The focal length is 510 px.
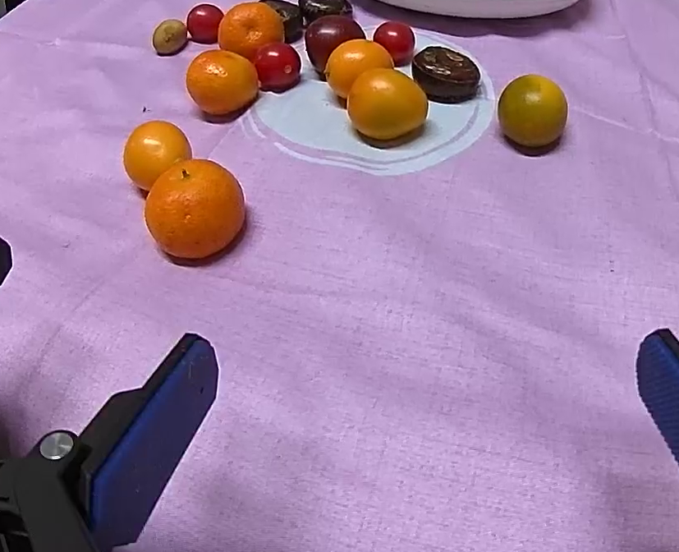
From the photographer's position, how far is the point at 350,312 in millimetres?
188

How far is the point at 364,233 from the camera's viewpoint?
0.21 m

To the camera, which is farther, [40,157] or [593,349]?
[40,157]

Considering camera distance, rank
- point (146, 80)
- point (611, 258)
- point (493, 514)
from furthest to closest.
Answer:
point (146, 80) → point (611, 258) → point (493, 514)

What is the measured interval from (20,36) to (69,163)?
266 millimetres

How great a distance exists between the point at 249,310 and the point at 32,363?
95 millimetres

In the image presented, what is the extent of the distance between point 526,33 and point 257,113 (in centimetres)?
21.4

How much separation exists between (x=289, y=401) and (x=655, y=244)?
16.8 centimetres

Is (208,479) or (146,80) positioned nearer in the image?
(208,479)

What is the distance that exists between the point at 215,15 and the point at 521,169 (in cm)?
25.6

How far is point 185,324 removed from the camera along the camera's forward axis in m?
0.19

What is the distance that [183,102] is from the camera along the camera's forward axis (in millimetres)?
296

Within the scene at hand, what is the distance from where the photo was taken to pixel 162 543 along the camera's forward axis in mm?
134

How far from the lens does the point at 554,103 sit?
0.23 metres

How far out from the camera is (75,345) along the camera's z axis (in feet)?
0.59

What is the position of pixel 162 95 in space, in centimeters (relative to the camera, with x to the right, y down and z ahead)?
(-12.0, -11.2, 30.2)

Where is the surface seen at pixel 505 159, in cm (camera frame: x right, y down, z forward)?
(8.3, -5.8, 24.1)

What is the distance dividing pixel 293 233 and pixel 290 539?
0.13m

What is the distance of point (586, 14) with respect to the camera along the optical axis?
1.151 feet

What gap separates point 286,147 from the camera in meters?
0.26

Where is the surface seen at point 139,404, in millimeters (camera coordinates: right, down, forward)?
(-38, 25, 87)

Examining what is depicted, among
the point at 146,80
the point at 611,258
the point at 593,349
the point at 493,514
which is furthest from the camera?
the point at 146,80

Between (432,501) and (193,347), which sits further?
(432,501)
